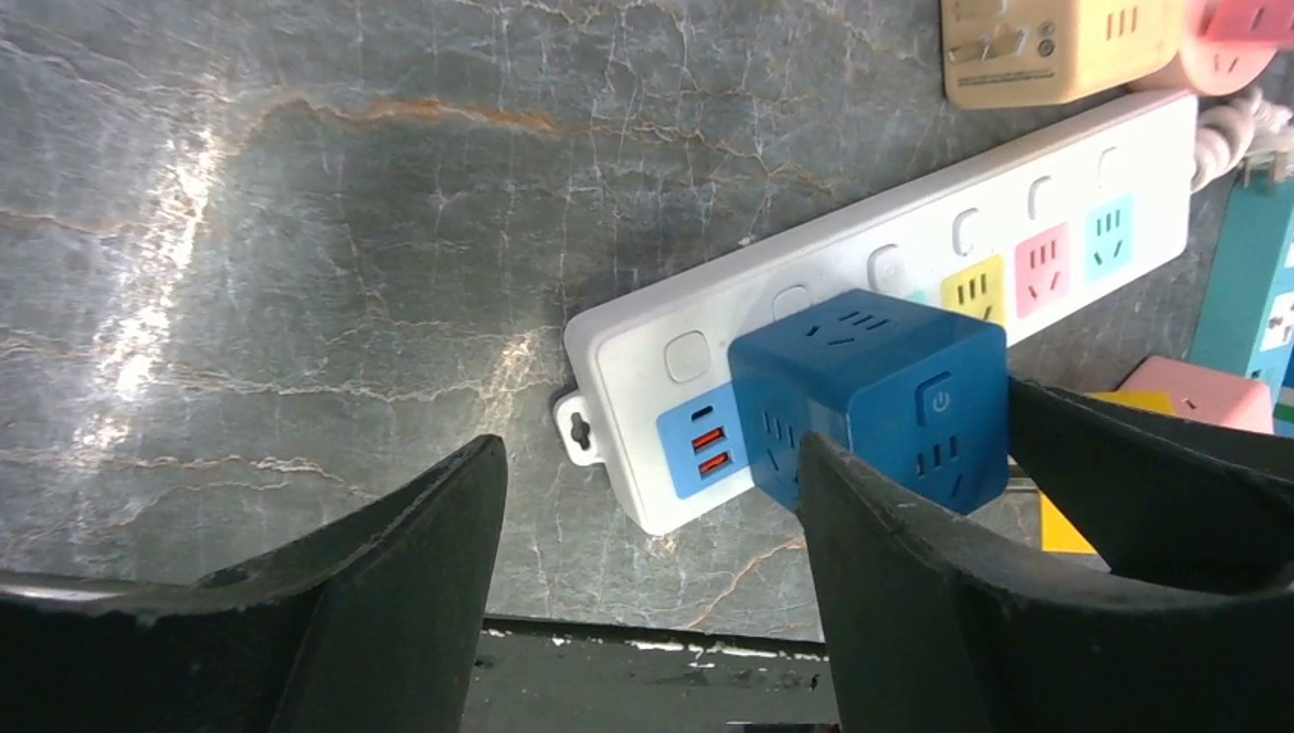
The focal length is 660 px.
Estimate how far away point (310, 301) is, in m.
0.186
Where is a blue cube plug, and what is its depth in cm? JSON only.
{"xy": [873, 370], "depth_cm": 17.7}
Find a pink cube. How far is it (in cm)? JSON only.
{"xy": [1219, 397], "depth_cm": 34.3}
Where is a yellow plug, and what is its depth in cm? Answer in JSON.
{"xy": [1035, 52], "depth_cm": 22.3}
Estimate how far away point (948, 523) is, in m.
0.094
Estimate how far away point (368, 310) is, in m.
0.194
